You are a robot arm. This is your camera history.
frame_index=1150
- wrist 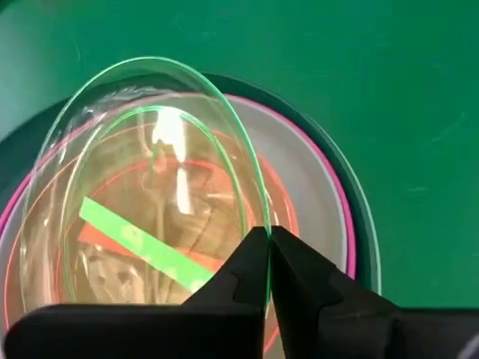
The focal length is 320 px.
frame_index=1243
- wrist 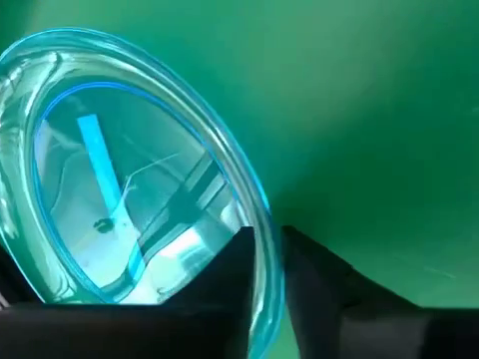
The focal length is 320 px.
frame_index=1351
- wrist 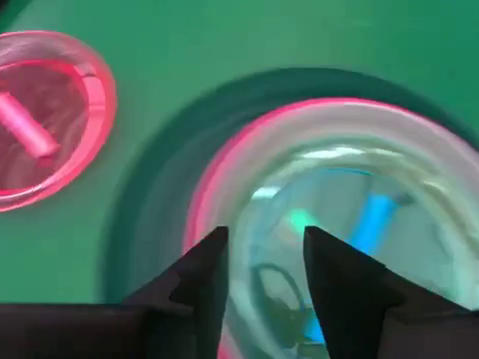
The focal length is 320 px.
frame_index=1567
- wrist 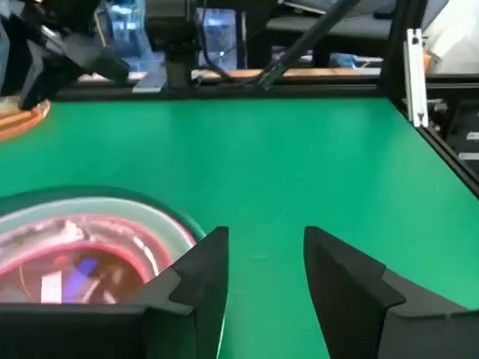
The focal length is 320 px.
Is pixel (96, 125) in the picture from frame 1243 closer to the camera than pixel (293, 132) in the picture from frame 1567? yes
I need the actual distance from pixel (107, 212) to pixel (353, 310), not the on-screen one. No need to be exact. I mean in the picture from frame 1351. about 20 centimetres
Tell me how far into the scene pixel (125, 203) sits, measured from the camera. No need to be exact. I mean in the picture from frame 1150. about 17 centimetres
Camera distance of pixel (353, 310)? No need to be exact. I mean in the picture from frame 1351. about 7 centimetres
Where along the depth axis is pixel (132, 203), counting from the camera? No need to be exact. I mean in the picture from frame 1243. about 14 centimetres
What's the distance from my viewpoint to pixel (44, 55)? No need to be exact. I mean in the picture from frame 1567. about 30 centimetres
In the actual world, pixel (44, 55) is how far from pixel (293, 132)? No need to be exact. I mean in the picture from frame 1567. about 31 centimetres
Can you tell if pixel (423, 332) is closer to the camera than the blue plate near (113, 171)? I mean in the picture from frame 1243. yes
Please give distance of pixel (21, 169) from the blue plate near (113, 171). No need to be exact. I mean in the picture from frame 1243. about 7 centimetres
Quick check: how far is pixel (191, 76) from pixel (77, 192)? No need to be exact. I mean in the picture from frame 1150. about 10 centimetres
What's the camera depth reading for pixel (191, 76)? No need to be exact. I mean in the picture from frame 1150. about 20 centimetres
